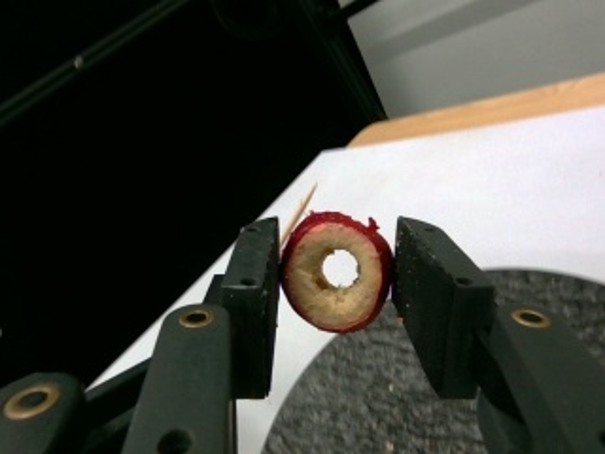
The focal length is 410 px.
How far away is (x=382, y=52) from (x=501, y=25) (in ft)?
1.517

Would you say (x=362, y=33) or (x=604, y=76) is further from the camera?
(x=362, y=33)

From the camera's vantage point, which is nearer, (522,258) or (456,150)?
(522,258)

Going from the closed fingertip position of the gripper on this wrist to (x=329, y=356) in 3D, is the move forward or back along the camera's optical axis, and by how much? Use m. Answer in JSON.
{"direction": "forward", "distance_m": 0.142}

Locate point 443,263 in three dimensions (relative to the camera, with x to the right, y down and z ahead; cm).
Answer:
(2.6, 0.7, 7.5)

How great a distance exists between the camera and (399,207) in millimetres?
384

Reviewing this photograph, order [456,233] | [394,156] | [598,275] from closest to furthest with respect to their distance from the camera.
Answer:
[598,275]
[456,233]
[394,156]

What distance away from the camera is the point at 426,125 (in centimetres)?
52.4

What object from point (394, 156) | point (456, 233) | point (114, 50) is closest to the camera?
point (456, 233)

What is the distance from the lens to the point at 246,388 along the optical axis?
0.075 meters

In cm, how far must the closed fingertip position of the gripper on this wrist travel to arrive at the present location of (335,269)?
25.6

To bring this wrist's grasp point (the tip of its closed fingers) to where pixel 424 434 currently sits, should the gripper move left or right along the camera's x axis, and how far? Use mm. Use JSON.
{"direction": "right", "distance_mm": 50}

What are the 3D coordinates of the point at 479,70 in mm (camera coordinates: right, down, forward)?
(619, -546, 1431)

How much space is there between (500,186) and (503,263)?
0.282 ft

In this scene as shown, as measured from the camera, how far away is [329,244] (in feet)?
0.290

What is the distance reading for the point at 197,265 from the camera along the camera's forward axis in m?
1.398

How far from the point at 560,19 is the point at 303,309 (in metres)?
1.471

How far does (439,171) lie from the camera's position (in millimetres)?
392

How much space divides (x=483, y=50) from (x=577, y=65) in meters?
0.287

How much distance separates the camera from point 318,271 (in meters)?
0.091

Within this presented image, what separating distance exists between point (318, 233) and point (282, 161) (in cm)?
147.8

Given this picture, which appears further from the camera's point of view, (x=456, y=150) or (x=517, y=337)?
(x=456, y=150)

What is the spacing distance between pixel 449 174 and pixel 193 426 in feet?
1.204

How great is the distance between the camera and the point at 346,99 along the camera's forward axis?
4.999ft

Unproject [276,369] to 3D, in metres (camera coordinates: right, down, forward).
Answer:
(-0.019, 0.107, 0.309)

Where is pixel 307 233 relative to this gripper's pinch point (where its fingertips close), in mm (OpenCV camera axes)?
(-8, -5, -23)

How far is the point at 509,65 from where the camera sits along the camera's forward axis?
1.356m
